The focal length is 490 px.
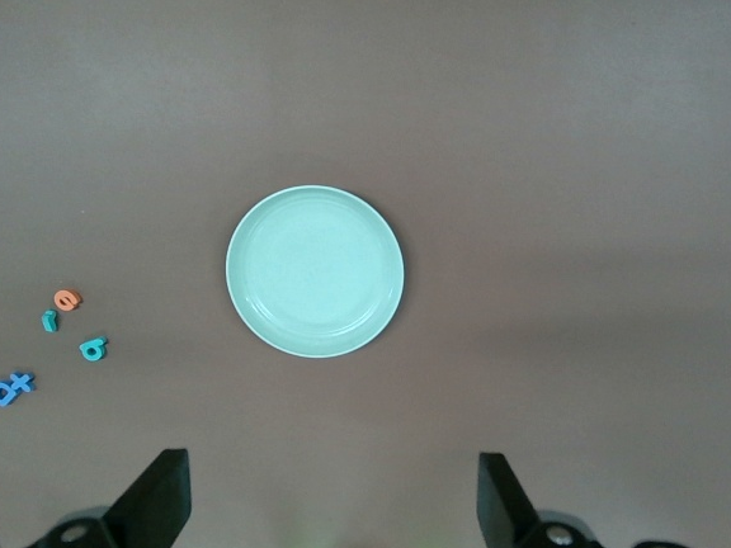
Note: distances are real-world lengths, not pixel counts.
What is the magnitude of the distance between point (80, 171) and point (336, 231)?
29.7 centimetres

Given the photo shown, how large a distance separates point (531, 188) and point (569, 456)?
0.350m

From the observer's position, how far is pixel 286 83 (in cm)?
52.6

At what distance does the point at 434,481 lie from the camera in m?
0.641

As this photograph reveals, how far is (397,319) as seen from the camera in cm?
58.6

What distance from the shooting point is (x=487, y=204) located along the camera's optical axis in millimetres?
550

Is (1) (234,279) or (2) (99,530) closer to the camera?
(2) (99,530)

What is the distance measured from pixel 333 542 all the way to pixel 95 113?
0.617 metres

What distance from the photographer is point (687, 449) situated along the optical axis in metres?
0.617

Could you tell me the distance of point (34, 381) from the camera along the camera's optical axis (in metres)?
0.624

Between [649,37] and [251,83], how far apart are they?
41.6 cm

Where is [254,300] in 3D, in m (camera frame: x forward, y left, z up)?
(0.577, 0.130, -0.031)

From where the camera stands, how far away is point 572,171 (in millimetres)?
538

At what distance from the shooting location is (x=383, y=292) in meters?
0.566

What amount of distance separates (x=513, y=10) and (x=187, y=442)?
0.637 m

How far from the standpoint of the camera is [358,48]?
1.690 ft

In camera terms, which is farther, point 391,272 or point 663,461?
point 663,461

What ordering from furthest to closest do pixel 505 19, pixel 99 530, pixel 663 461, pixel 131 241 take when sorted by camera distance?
pixel 663 461 → pixel 131 241 → pixel 505 19 → pixel 99 530

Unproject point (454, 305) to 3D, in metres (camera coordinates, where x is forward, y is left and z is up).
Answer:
(0.580, -0.106, -0.037)

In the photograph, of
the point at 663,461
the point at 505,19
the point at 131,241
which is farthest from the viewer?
the point at 663,461

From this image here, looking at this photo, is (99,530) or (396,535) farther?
(396,535)

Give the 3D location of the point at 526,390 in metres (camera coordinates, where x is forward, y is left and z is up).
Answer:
(0.604, -0.199, -0.145)

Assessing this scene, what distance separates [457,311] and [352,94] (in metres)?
0.272
